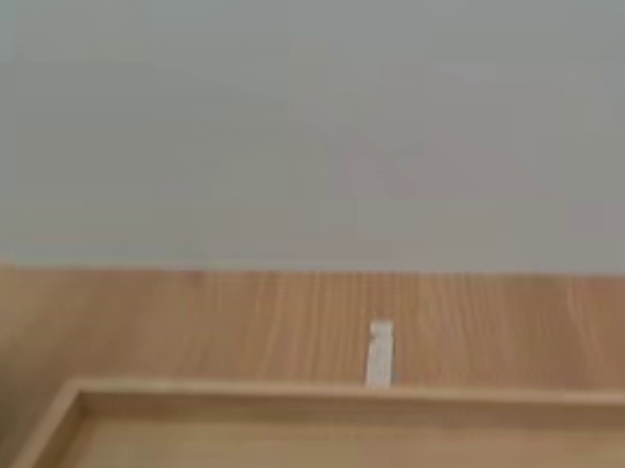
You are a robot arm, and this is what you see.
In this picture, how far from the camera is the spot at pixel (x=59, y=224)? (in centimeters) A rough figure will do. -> 52
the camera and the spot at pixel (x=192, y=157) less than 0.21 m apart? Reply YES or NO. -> NO
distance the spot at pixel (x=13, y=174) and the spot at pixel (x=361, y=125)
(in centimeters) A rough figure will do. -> 20
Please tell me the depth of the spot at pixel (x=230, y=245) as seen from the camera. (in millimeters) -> 506
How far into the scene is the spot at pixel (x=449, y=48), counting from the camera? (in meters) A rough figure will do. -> 0.44
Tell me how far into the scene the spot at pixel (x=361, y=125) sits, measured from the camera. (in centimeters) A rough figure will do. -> 47
